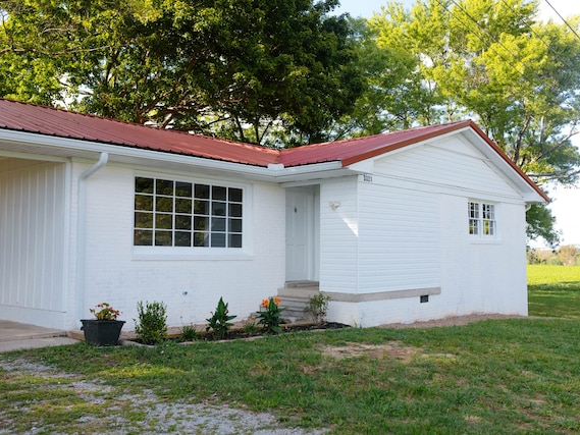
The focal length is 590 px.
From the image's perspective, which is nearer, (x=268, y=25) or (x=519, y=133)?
(x=268, y=25)

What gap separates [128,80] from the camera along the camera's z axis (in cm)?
2046

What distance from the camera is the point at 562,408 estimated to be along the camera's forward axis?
517 cm

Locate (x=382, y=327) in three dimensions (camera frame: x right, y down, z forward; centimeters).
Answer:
(160, 190, 1025)

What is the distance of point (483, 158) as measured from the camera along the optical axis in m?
14.2

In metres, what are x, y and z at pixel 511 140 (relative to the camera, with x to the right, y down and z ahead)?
(9.82, -3.44, 26.30)

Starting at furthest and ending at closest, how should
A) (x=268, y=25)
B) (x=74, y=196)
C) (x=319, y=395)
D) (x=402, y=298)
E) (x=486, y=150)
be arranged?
(x=268, y=25) → (x=486, y=150) → (x=402, y=298) → (x=74, y=196) → (x=319, y=395)

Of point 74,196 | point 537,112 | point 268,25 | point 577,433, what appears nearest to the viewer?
point 577,433

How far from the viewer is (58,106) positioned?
21.3m

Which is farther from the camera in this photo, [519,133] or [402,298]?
[519,133]

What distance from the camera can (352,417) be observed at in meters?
4.70

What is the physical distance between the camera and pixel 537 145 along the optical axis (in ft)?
86.4

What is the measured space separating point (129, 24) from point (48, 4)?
104 inches

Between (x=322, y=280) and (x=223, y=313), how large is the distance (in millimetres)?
2665

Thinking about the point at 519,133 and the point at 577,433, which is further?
the point at 519,133

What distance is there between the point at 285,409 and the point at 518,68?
72.8 feet

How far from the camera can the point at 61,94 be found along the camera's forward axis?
2135cm

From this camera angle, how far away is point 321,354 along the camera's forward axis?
7224 millimetres

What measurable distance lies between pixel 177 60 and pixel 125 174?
34.9 feet

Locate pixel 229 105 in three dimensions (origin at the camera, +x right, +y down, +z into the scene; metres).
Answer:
(-2.06, -3.84, 20.33)

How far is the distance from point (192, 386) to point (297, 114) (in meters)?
14.6

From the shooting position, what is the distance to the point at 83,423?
4.48m

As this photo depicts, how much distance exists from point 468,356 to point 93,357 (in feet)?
14.8
